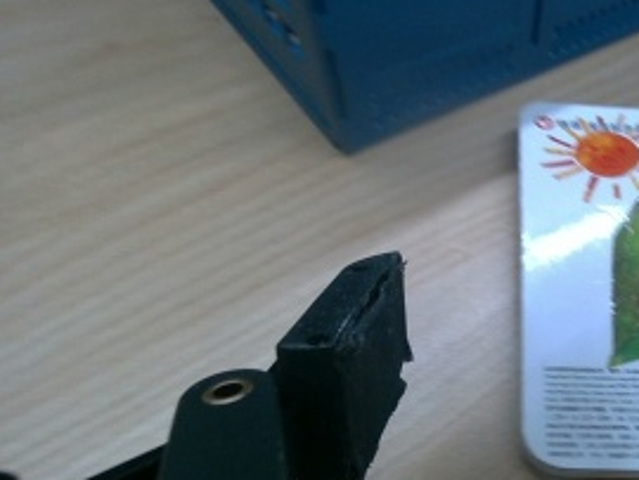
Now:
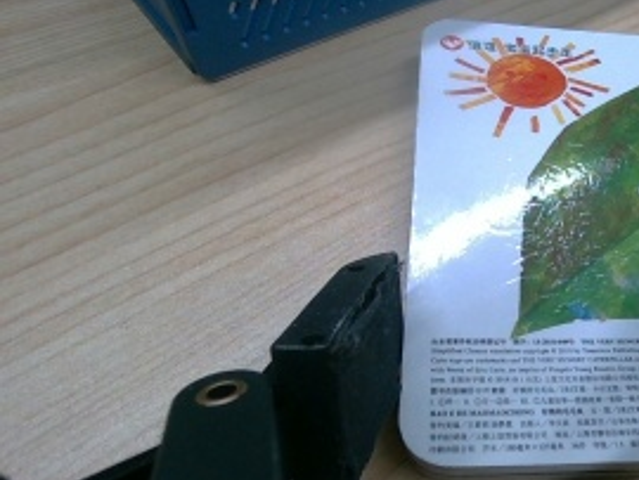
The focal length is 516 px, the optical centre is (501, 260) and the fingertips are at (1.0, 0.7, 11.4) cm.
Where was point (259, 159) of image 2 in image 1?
[391, 219]
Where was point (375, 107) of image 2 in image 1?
[480, 175]
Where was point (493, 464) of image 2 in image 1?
[598, 468]
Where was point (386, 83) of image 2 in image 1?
[489, 155]
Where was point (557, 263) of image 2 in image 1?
out of view
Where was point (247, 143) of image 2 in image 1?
[381, 205]
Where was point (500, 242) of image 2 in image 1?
[594, 289]
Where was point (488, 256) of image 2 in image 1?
[584, 301]
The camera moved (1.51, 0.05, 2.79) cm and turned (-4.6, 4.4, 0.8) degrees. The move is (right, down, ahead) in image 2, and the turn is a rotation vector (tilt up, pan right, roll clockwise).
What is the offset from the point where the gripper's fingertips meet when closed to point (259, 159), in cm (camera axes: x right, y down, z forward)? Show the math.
Same point in image 1: (391, 219)
Lens distortion: small
Corrected for the turn = (391, 219) rotated by (4.6, -4.4, -0.8) degrees = (347, 178)
Shift in x = 347 - 259 = 88 px
Pixels from centre = 347 - 501 = -154 px
Depth = (focal length * move right - pixels from centre * move ahead) / shift = (516 * 1.51 - (-154) * 2.79) / 88 = (779.16 - (-429.66)) / 88 = 1208.82 / 88 = 13.7 cm
Right of the camera = (x - centre x) * depth / focal length = (259 - 501) * 13.7 / 516 = -6.4 cm
Down from the camera = (y - centre y) * depth / focal length = (159 - 260) * 13.7 / 516 = -2.7 cm
Offset = (right, down, depth) - fingertips = (-6.4, -2.7, 13.7) - (1.0, 0.7, 11.4) = (-7.4, -3.4, 2.3) cm
Would closing now pinch that exact spot? no
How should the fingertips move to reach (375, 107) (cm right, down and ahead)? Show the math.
Same point in image 1: (480, 175)
Lens distortion: small
Corrected for the turn = (480, 175) rotated by (4.6, -4.4, -0.8) degrees = (438, 132)
Shift in x = 438 - 375 = 63 px
Pixels from centre = 438 - 501 = -63 px
Depth = (focal length * move right - pixels from centre * move ahead) / shift = (516 * 1.51 - (-63) * 2.79) / 63 = (779.16 - (-175.77)) / 63 = 954.93 / 63 = 15.2 cm
Right of the camera = (x - centre x) * depth / focal length = (375 - 501) * 15.2 / 516 = -3.7 cm
Down from the camera = (y - centre y) * depth / focal length = (107 - 260) * 15.2 / 516 = -4.5 cm
Offset = (right, down, depth) - fingertips = (-3.7, -4.5, 15.2) - (1.0, 0.7, 11.4) = (-4.7, -5.2, 3.8) cm
Would closing now pinch that exact spot? no
